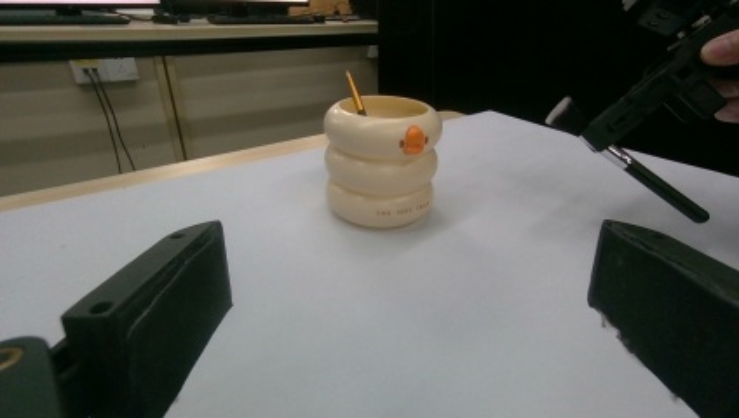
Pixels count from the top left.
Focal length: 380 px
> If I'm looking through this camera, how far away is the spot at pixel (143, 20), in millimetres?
1460 mm
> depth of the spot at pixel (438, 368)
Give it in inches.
8.3 in
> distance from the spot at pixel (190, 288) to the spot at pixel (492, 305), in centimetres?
22.3 cm
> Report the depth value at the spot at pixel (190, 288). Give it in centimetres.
7.5 cm
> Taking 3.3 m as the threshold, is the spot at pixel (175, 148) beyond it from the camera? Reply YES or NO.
NO
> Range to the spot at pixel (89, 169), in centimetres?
127.4 cm
